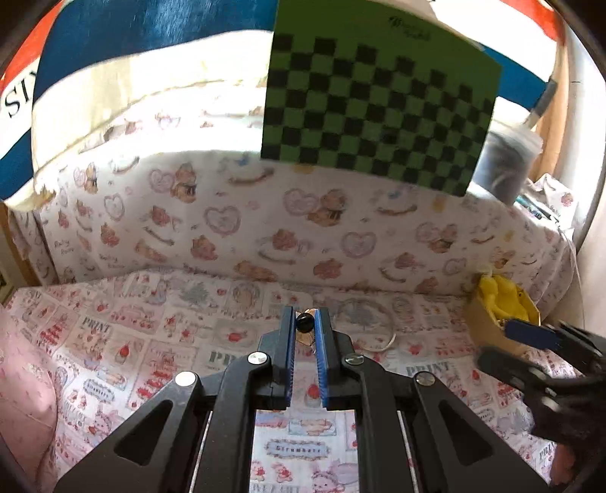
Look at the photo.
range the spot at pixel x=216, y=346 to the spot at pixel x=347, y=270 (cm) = 15.1
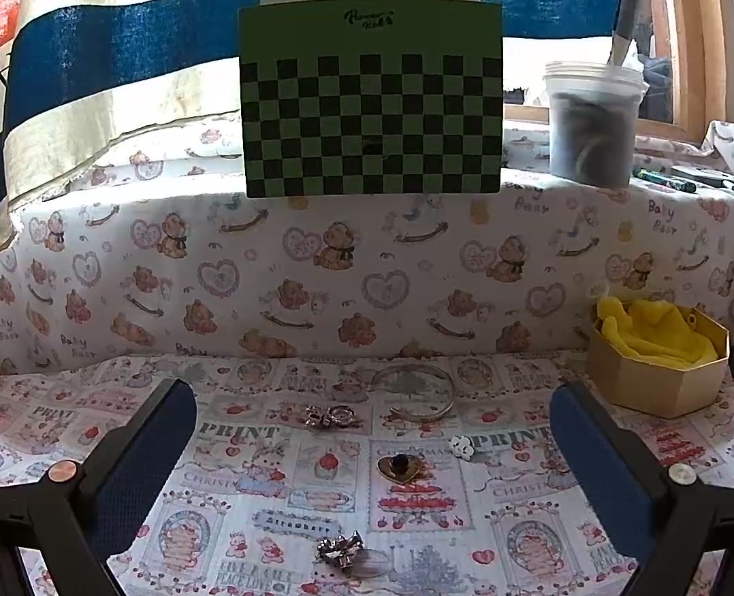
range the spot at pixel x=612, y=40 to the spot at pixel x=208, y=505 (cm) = 44.6
